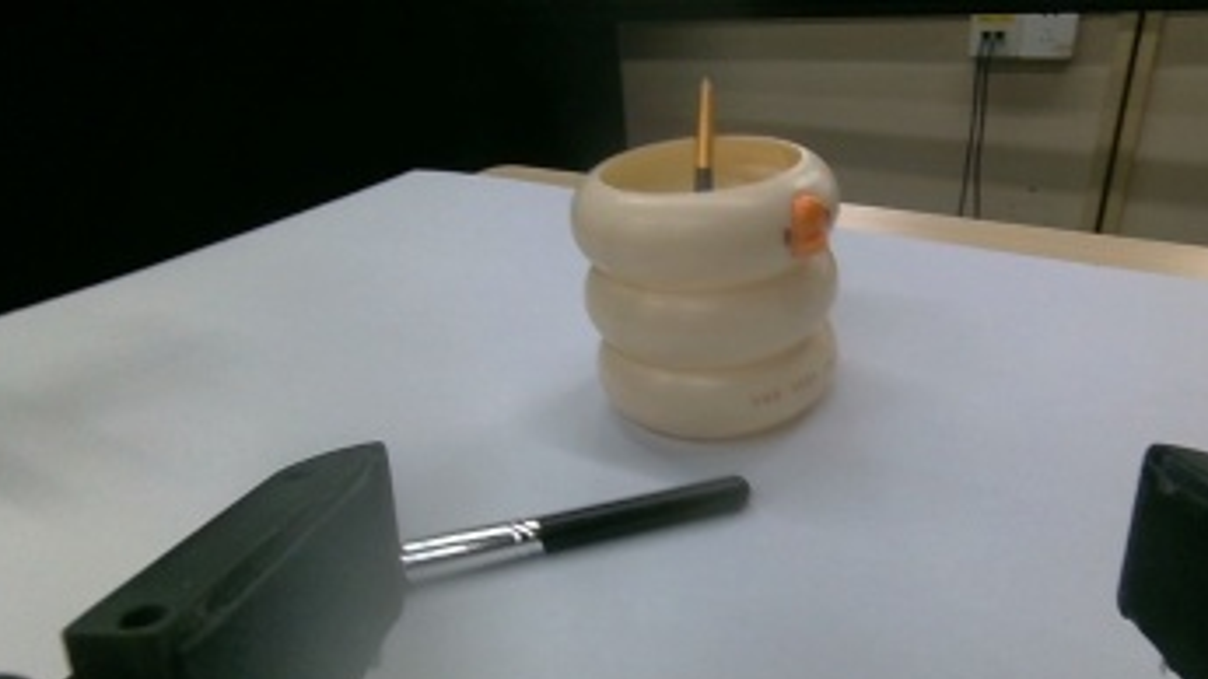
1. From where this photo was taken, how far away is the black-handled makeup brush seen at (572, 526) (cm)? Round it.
About 26 cm.
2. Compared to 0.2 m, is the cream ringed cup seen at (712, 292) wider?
no
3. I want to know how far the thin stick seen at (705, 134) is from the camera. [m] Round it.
0.32 m.
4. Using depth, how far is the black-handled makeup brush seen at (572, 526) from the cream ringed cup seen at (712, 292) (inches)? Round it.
Roughly 4 in in a straight line.
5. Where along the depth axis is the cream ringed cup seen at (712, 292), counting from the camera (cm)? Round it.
Somewhere near 27 cm.
